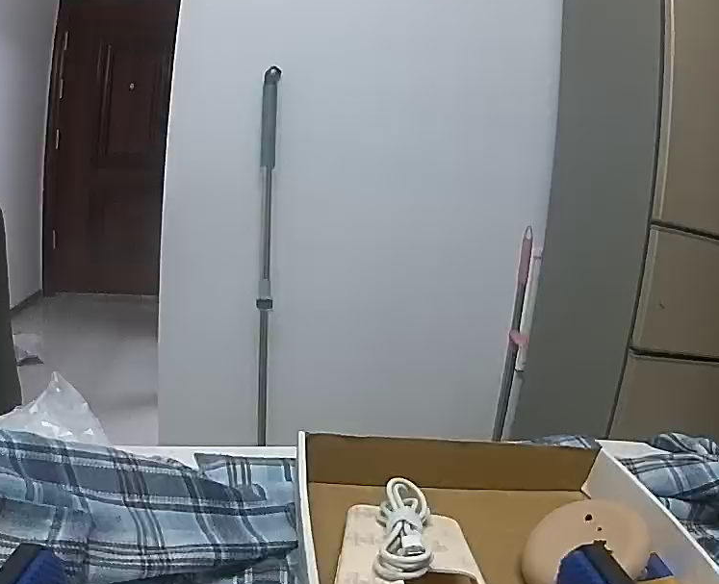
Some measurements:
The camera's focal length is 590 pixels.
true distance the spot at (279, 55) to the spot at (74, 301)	3.02m.
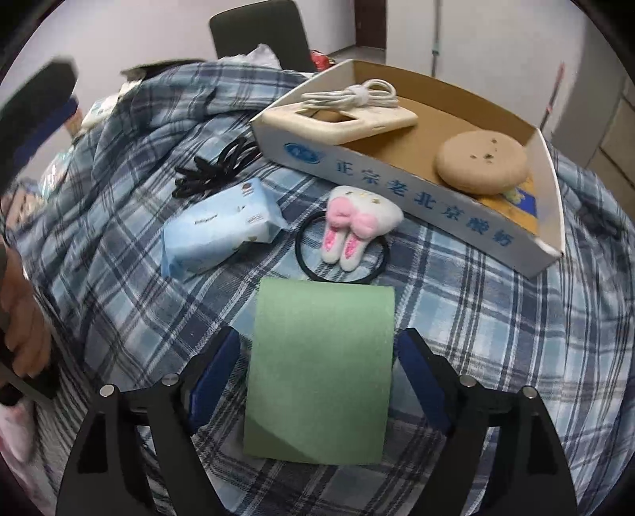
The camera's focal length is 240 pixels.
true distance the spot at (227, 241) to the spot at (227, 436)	0.11m.
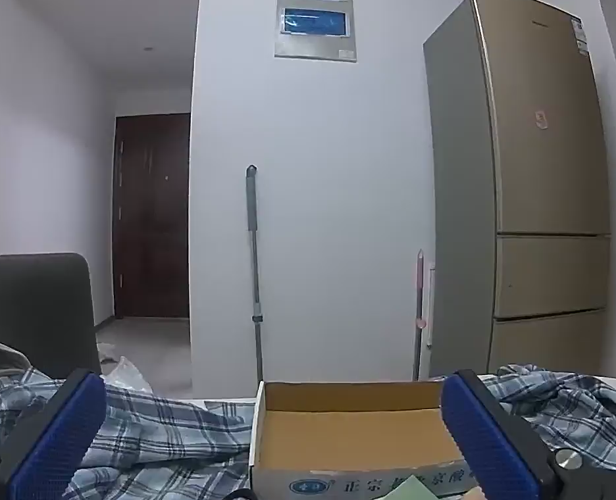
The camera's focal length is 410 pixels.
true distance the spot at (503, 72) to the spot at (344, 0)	0.80m.
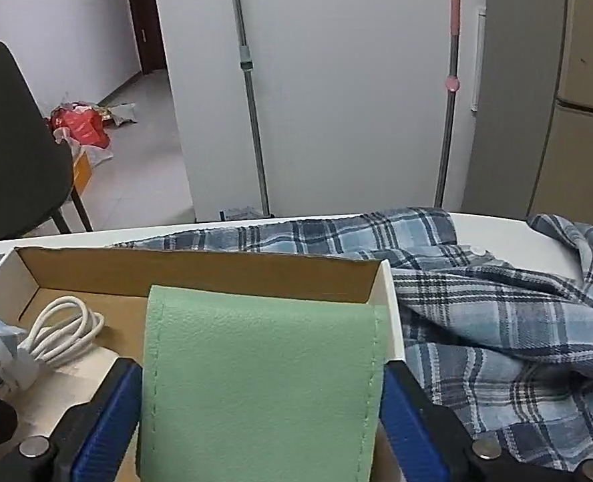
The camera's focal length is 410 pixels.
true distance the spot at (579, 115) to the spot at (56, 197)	1.30m.
